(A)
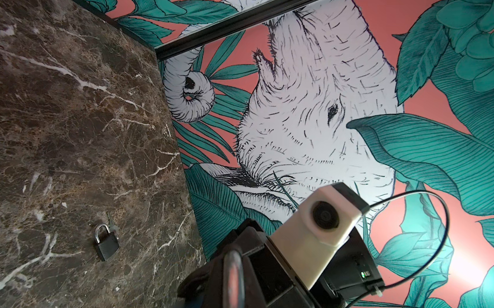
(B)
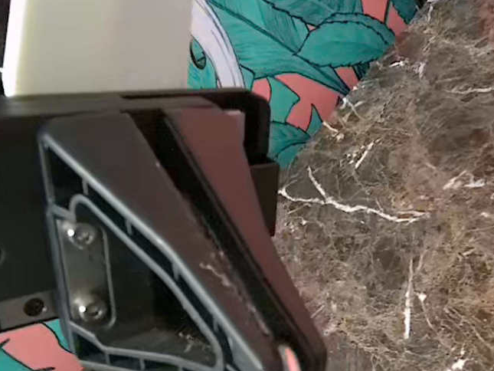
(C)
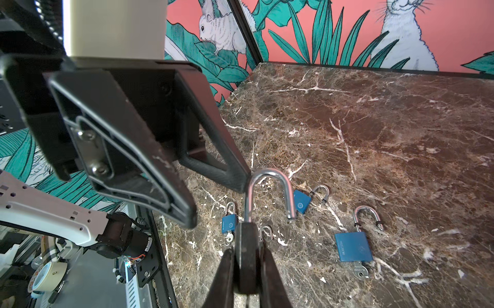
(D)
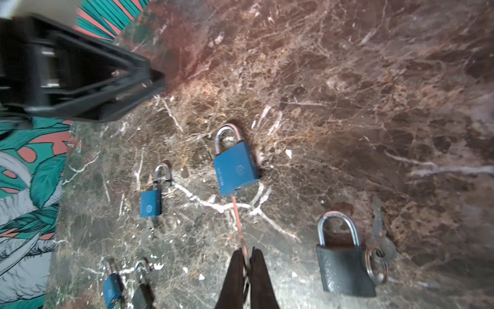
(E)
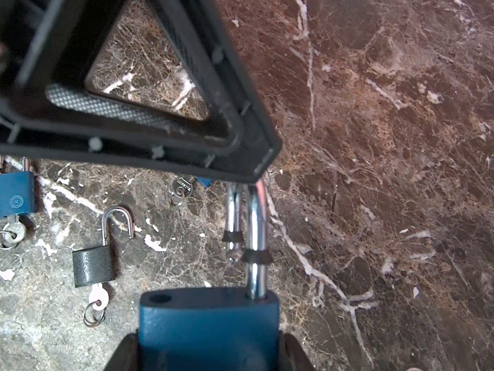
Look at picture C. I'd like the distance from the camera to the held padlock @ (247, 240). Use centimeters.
Measured from the camera, the held padlock @ (247, 240) is 8.3 centimeters away.
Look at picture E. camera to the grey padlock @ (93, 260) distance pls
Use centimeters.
The grey padlock @ (93, 260) is at a depth of 21.6 centimeters.
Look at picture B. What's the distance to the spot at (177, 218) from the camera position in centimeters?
The photo places the spot at (177, 218) at a depth of 11.5 centimeters.
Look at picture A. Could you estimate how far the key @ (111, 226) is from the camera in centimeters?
The distance from the camera to the key @ (111, 226) is 31.7 centimeters.
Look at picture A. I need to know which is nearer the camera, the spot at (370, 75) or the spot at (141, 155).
From the camera's viewpoint, the closer of the spot at (370, 75) and the spot at (141, 155) is the spot at (141, 155).
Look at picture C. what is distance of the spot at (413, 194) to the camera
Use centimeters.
The distance from the camera to the spot at (413, 194) is 27.9 centimeters.
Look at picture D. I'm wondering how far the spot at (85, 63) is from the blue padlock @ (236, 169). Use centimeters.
Measured point to point, the blue padlock @ (236, 169) and the spot at (85, 63) are 16.4 centimeters apart.
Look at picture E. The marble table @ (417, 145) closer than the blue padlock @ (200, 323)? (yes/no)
no
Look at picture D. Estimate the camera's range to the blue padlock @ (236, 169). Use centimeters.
The scene depth at the blue padlock @ (236, 169) is 17.0 centimeters.
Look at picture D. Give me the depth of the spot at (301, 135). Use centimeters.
The camera sees the spot at (301, 135) at a depth of 15.6 centimeters.
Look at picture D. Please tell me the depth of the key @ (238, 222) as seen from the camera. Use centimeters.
The camera is separated from the key @ (238, 222) by 17.5 centimeters.
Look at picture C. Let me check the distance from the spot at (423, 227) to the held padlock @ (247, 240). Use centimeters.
In the real scene, the spot at (423, 227) and the held padlock @ (247, 240) are separated by 31.7 centimeters, point to point.
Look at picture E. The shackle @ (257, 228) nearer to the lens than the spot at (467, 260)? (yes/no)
yes
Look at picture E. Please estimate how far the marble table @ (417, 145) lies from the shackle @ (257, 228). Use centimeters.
From the marble table @ (417, 145) to the shackle @ (257, 228) it is 26.3 centimeters.
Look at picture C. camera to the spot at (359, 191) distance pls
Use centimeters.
The distance from the camera to the spot at (359, 191) is 31.8 centimeters.
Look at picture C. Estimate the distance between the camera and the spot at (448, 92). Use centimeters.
The spot at (448, 92) sits 33.4 centimeters from the camera.
